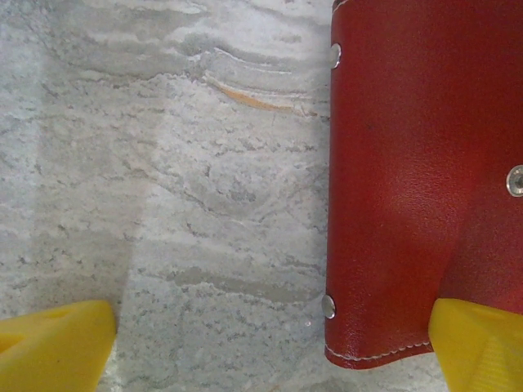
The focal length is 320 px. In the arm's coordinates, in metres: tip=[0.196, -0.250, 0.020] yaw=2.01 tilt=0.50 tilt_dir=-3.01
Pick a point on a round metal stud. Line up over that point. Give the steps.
Round metal stud: at (328, 302)
Where the gripper would land: (266, 309)
Gap right in the picture ≈ 0.017 m
Gap up in the picture ≈ 0.004 m
Picture right, in the arm's axes = (cos(yaw), sin(yaw)) = (cos(2.01), sin(2.01)) = (-0.425, 0.905)
Picture up, in the arm's axes = (-sin(yaw), cos(yaw)) = (-0.905, -0.425)
Move = gap right × picture right + gap up × picture up = 0.017 × (-0.425, 0.905) + 0.004 × (-0.905, -0.425) = (-0.011, 0.014) m
Target = tip + move = (0.196, -0.250) + (-0.011, 0.014) = (0.185, -0.236) m
Distance to move = √((-0.011)² + 0.014²) = 0.018 m
Lined up before the move (within 0.02 m)? 0.018 < 0.02, so yes
